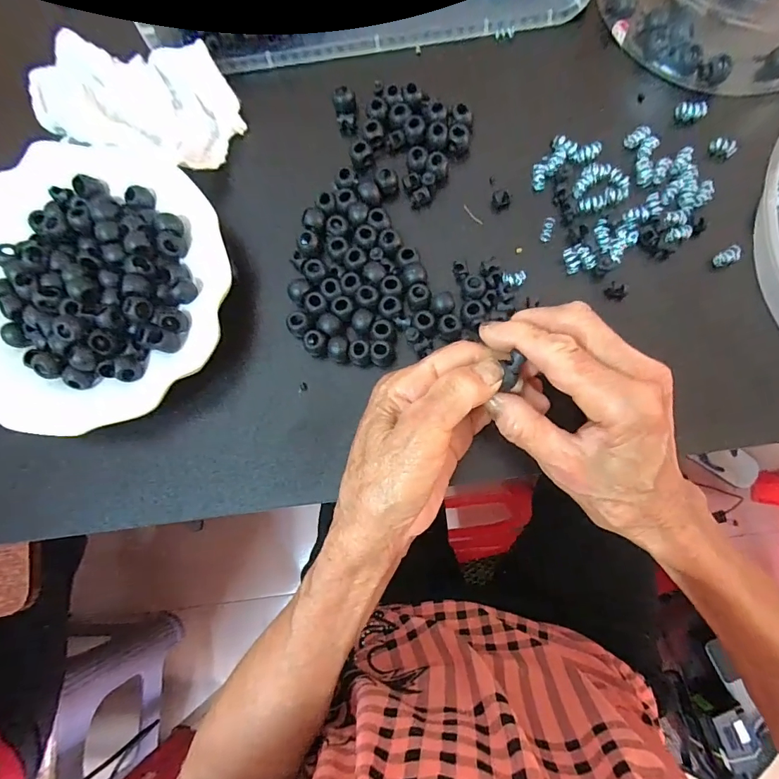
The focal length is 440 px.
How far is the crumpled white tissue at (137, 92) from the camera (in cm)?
28.6
